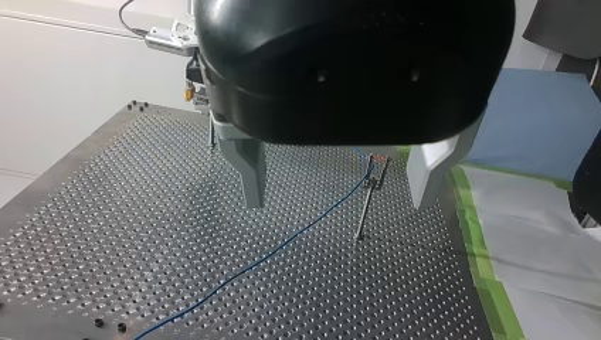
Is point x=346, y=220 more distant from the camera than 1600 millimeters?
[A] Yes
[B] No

B

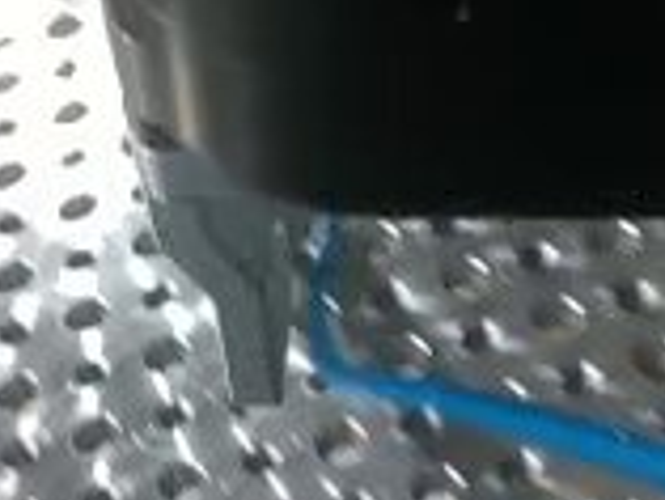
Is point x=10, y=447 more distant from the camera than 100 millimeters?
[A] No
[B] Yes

B

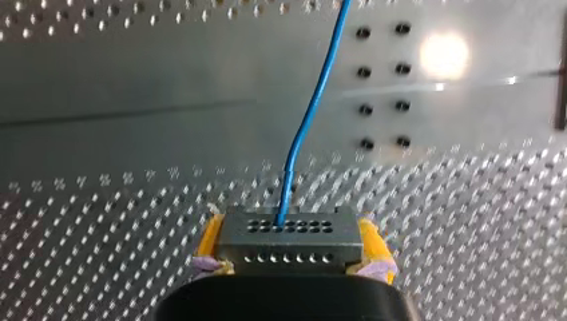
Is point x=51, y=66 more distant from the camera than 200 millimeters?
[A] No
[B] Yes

B

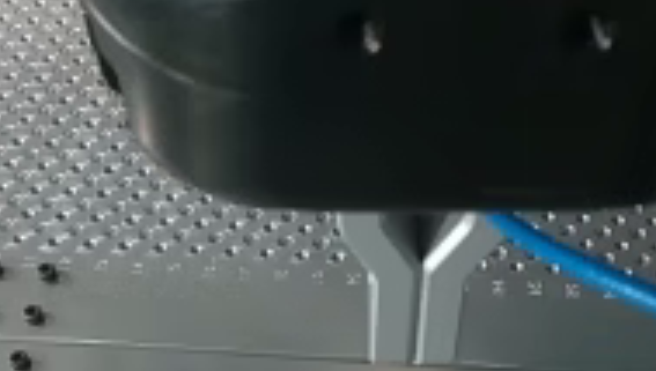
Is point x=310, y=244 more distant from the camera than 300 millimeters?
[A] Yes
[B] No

A

